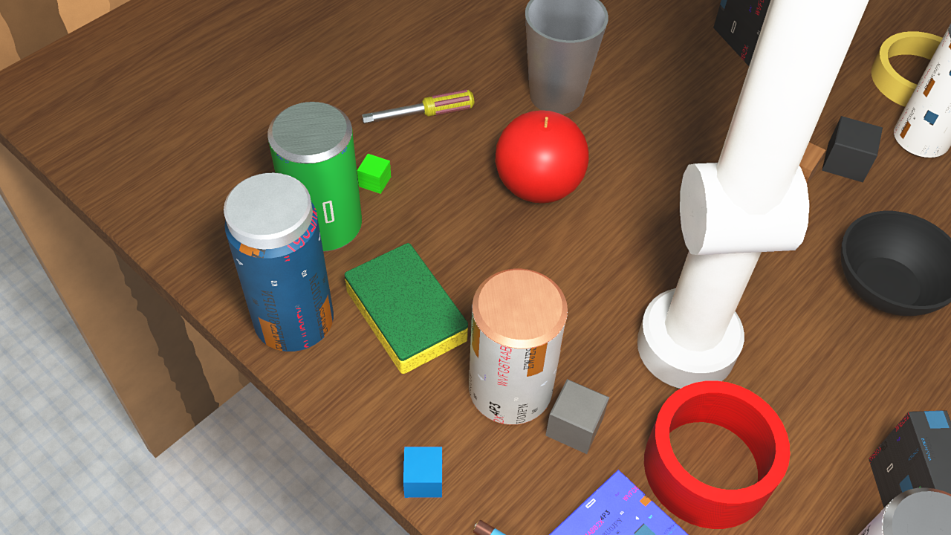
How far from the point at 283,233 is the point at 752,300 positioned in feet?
1.327

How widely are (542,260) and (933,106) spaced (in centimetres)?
38.4

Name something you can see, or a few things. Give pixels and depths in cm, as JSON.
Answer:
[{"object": "jar", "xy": [279, 260], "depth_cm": 67.0}, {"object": "block", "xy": [852, 148], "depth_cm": 87.1}]

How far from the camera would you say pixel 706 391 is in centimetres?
70.8

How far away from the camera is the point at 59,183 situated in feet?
2.856

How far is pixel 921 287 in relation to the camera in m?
0.822

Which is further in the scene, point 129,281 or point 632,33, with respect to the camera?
point 129,281

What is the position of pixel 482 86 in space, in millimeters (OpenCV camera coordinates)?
(7, -181, 959)

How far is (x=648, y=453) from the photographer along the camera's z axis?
0.710 m

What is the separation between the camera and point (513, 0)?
3.408 ft

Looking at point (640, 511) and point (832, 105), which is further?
point (832, 105)

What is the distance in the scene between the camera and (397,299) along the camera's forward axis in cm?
77.5

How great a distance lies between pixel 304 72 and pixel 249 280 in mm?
338

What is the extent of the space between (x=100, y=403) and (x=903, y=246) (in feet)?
4.363

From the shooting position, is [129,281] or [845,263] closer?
[845,263]

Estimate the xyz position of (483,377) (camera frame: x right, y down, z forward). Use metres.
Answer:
(0.006, 0.080, 0.697)

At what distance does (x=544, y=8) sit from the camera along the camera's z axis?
0.902 metres

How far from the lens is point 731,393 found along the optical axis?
2.324 ft
